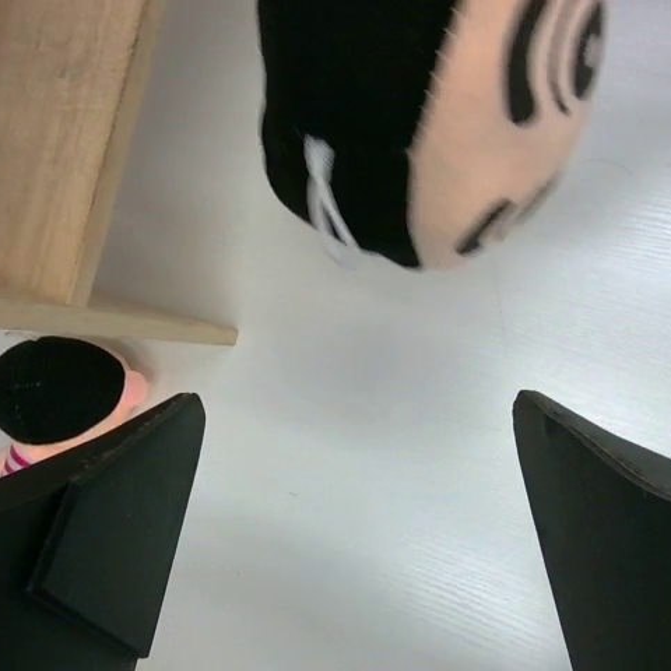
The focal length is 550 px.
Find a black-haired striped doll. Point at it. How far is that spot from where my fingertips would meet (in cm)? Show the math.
Where the fingertips would meet: at (355, 406), depth ≈ 14.9 cm
Black-haired striped doll: at (424, 119), depth ≈ 13.0 cm
Forward = object depth − fingertip depth = 13.0 − 14.9 = -1.9 cm
Right of the fingertips ≈ 1.6 cm
Down from the fingertips ≈ -7.1 cm
Straight-line distance = √(forward² + right² + down²) = √((-1.9)² + 1.6² + (-7.1)²) = 7.5 cm
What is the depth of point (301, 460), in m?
0.47
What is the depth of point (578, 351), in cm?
42.4
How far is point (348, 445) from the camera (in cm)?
45.8
